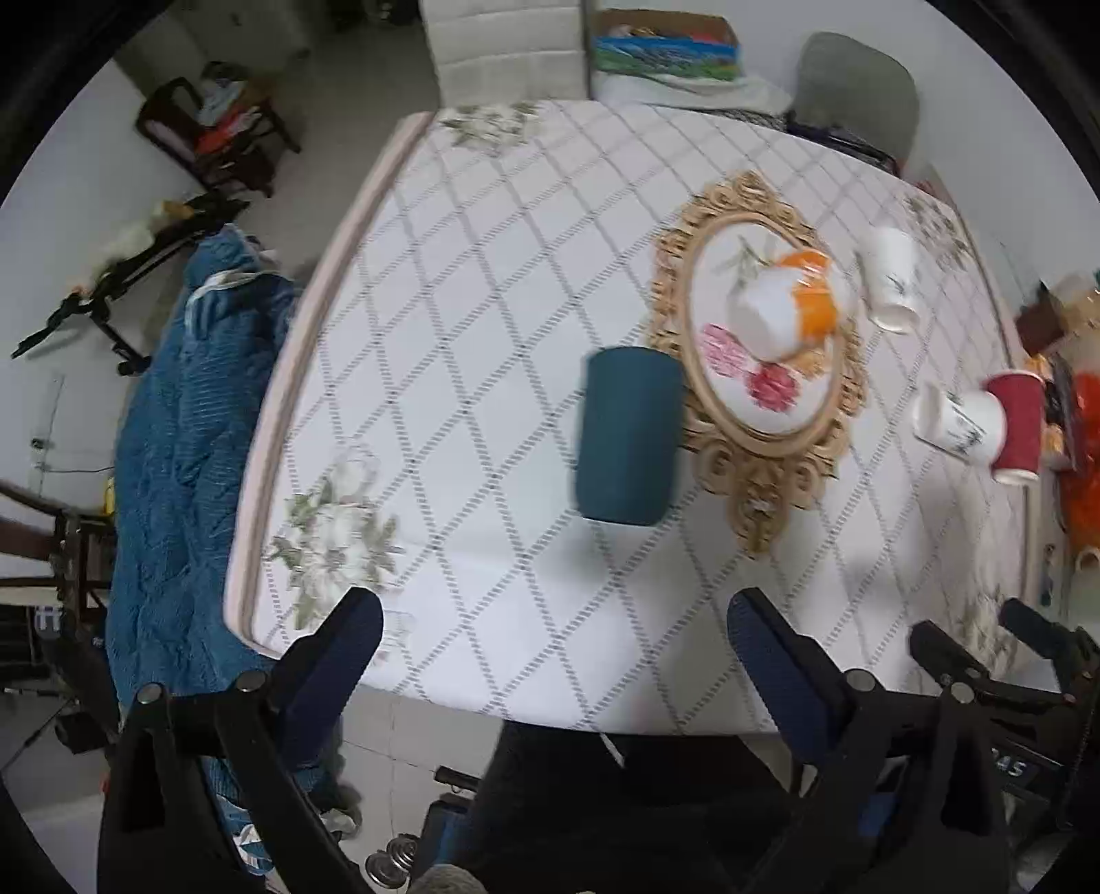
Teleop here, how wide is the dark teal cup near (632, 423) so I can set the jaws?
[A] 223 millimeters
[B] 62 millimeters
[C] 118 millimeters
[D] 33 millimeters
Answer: [B] 62 millimeters
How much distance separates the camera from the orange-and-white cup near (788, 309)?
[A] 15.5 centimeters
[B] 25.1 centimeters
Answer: [B] 25.1 centimeters
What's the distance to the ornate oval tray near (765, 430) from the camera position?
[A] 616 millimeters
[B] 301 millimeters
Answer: [B] 301 millimeters
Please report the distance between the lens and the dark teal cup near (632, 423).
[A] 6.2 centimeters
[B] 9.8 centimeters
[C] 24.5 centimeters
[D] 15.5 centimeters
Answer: [C] 24.5 centimeters
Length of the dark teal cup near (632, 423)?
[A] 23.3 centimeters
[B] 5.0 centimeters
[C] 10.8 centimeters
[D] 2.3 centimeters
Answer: [C] 10.8 centimeters
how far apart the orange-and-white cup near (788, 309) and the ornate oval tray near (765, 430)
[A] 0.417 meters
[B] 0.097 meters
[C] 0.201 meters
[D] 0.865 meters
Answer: [B] 0.097 meters
